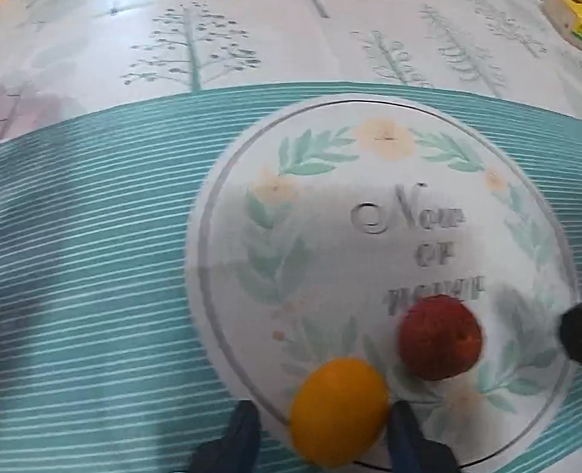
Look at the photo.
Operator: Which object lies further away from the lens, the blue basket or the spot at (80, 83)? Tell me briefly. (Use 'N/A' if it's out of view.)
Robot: N/A
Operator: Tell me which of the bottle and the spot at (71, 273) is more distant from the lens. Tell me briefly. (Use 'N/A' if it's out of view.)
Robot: N/A
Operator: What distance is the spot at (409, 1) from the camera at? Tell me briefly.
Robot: The spot at (409, 1) has a depth from the camera of 29.9cm.
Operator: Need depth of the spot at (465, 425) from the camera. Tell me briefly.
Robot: The z-distance from the camera to the spot at (465, 425) is 12.5cm.
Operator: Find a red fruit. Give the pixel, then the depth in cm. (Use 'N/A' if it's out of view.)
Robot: (438, 337), 11.8cm
